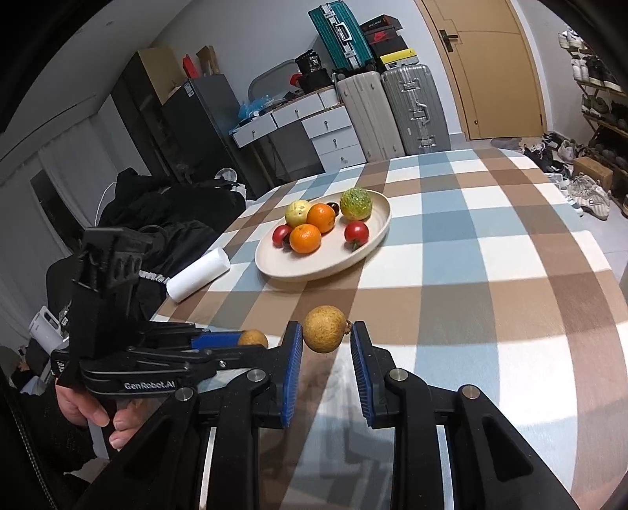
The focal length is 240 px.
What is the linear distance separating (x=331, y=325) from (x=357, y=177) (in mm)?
466

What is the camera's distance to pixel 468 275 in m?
0.210

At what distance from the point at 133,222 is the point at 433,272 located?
3.073 feet

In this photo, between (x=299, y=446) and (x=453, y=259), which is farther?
(x=453, y=259)

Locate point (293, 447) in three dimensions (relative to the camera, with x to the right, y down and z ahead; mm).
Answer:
(-26, 139, 152)

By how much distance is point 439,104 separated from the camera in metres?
1.346

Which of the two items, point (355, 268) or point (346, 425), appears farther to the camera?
point (355, 268)

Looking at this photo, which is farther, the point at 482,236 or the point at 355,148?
the point at 355,148

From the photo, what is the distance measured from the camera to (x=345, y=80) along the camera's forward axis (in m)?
1.445

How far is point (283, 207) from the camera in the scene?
21.70 inches

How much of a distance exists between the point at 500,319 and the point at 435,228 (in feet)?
0.510

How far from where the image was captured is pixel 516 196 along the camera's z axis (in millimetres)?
262

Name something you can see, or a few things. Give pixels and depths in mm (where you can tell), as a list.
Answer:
- cream plate [376,231]
- round table [490,243]: 226 mm
- white roll [198,275]: 391 mm

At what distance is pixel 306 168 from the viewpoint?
7.648 ft

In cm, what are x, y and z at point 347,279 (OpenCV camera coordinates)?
(2.5, 1.0, 27.7)

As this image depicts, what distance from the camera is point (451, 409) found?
0.212 ft

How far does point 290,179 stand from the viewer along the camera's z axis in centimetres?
243.0

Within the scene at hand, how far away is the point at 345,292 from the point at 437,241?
0.125 metres
